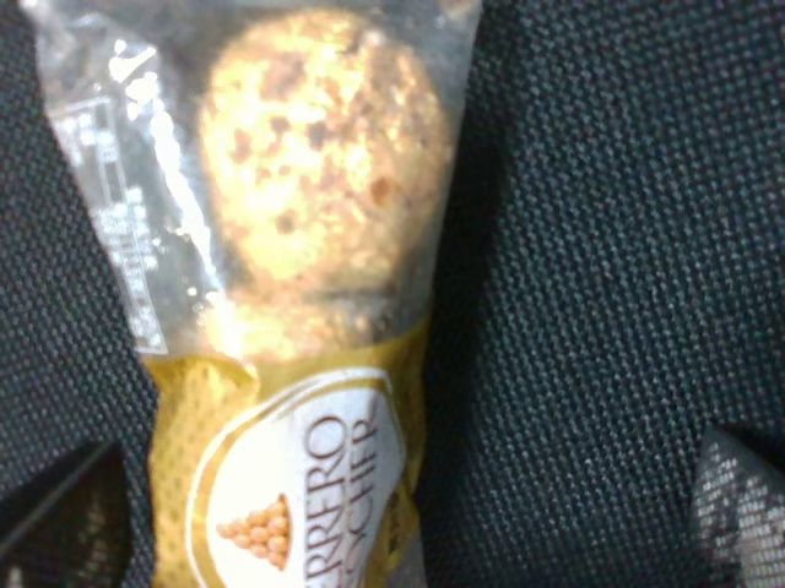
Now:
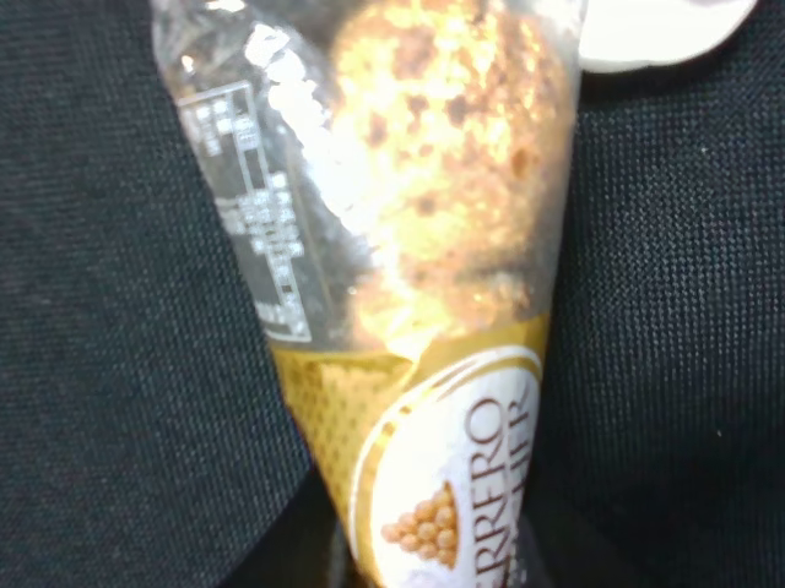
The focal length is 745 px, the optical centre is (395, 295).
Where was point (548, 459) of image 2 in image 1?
out of view
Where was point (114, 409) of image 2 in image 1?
out of view
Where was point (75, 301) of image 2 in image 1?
out of view
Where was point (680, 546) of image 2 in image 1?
out of view
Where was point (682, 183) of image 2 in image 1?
out of view
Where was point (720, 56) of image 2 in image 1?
out of view
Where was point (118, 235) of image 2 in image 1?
out of view
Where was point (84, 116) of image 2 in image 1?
out of view
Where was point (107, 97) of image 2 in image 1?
out of view
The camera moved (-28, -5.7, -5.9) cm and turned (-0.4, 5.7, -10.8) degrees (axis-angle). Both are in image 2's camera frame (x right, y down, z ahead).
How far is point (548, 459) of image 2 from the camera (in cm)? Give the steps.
Match in image 1: out of view, so can't triangulate
Estimated depth ~ 17.9 cm
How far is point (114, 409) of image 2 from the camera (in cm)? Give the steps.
Match in image 1: out of view, so can't triangulate
Estimated depth ~ 18.0 cm
